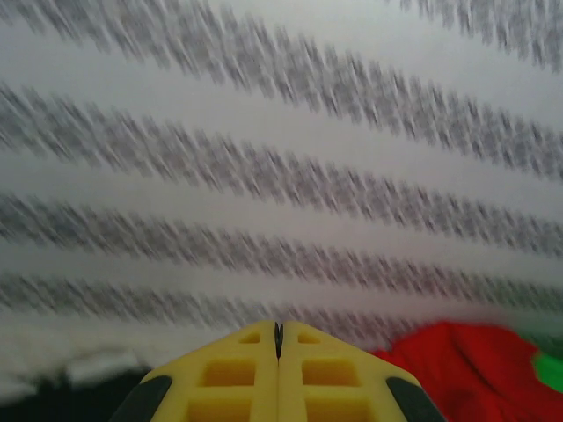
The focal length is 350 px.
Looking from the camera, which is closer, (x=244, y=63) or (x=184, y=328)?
(x=244, y=63)

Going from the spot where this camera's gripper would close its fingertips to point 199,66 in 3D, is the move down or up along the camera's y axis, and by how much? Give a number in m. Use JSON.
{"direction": "up", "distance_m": 0.197}

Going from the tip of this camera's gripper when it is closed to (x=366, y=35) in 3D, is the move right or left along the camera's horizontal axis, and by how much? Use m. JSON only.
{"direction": "right", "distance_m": 0.102}

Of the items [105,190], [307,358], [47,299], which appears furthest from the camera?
[47,299]

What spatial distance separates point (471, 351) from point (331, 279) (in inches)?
12.30

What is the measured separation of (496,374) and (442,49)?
0.543 m

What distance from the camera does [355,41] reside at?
1.286 feet

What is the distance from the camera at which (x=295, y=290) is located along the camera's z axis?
1.924 ft

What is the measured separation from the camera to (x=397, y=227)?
0.549m

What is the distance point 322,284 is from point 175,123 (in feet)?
1.151

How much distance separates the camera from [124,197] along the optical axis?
0.448 m

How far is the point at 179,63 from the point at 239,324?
0.433 m

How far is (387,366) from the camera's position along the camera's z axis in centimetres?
6.8

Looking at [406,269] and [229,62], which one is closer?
[229,62]

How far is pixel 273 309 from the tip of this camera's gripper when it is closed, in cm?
52.5

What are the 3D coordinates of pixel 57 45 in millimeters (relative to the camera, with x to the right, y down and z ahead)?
(-221, -171, 347)

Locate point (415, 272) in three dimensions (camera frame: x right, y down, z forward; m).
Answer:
(0.248, 0.103, 0.611)

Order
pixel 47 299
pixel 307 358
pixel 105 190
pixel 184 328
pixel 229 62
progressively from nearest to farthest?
1. pixel 307 358
2. pixel 229 62
3. pixel 105 190
4. pixel 47 299
5. pixel 184 328

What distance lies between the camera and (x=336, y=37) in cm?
38.6

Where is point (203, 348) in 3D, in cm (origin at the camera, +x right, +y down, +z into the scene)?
(-1.6, 3.0, 7.6)

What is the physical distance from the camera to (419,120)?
1.501 ft

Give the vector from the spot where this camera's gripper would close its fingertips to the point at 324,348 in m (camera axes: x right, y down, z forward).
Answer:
(0.010, -0.005, -0.018)

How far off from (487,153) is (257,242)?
0.363m

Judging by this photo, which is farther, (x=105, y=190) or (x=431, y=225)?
(x=431, y=225)

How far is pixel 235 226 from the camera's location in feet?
1.639

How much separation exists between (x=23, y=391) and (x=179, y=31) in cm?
48.1

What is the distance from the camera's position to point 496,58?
429 mm
